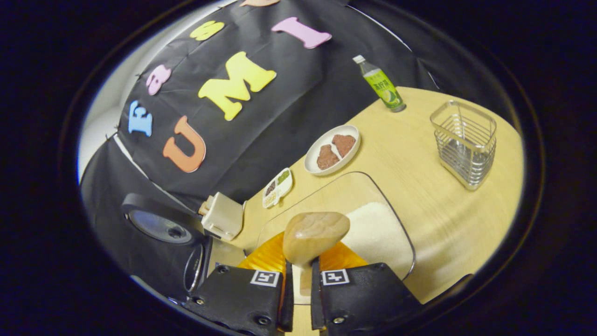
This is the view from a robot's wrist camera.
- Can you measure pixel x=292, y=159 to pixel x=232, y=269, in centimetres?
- 70.0cm
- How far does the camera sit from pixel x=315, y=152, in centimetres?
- 51.3cm
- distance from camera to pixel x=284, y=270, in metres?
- 0.073m
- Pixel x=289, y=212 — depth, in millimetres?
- 406mm
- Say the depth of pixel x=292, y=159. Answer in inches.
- 29.5in
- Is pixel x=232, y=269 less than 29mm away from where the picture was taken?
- No
